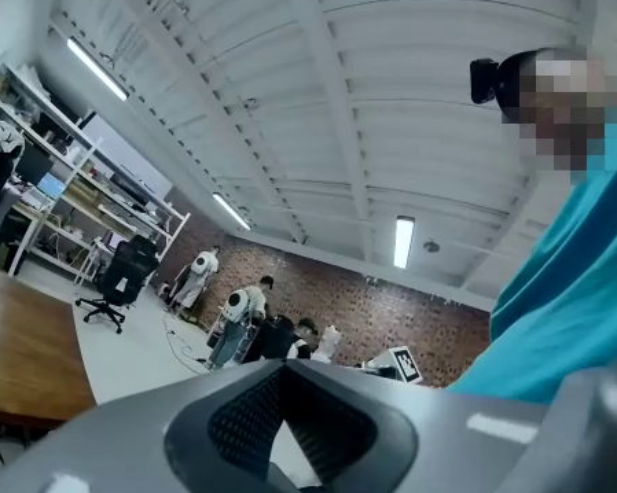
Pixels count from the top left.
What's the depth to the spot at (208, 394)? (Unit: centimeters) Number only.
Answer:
6.0
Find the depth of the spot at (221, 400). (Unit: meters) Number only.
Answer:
0.059
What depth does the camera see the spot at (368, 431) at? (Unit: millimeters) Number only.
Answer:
53
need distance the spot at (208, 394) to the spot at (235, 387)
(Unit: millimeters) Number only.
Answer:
11
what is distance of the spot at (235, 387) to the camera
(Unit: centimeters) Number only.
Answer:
6.8
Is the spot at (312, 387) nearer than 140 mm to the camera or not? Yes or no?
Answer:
Yes.
